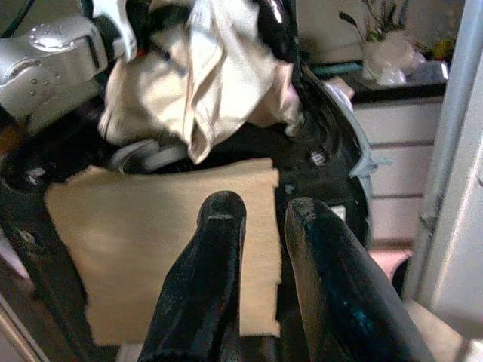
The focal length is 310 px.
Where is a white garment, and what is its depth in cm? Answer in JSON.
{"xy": [222, 79], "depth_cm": 40.2}
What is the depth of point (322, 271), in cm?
6.4
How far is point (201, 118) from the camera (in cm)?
40.2
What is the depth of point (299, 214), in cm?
8.4
